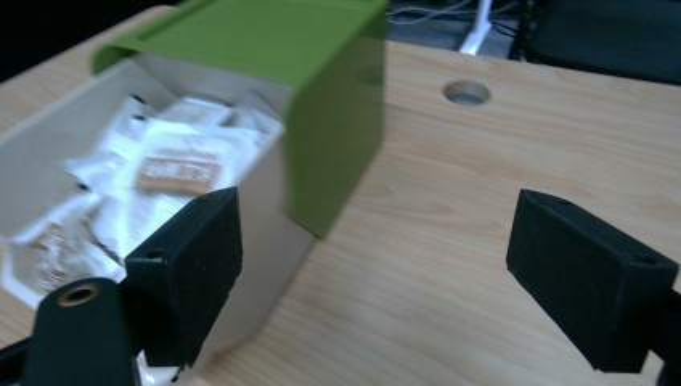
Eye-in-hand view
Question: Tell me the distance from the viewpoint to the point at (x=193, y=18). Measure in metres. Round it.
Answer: 0.24 m

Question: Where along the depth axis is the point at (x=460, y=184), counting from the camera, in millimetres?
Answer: 289 mm

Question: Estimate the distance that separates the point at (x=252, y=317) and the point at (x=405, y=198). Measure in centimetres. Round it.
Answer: 15 cm

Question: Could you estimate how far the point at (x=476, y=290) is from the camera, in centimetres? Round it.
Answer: 23 cm

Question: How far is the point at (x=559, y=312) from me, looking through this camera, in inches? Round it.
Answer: 3 in

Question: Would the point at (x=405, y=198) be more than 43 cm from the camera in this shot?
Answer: no

